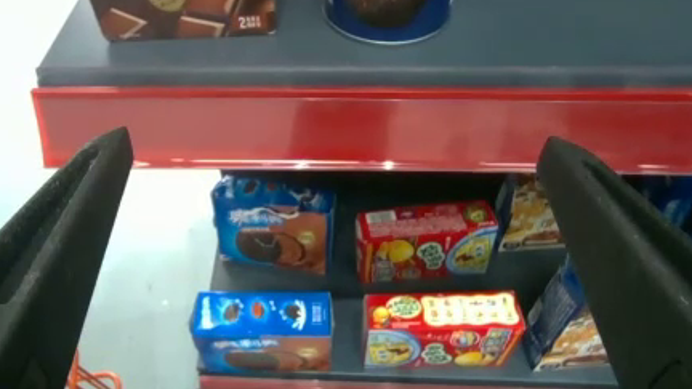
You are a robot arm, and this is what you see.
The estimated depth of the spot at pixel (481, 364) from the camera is 0.526 m.
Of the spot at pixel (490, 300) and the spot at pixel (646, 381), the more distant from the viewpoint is the spot at pixel (490, 300).
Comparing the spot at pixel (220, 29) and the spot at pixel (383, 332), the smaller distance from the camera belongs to the spot at pixel (220, 29).
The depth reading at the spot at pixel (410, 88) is 0.233 m.
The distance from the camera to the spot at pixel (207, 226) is 1.179 m.
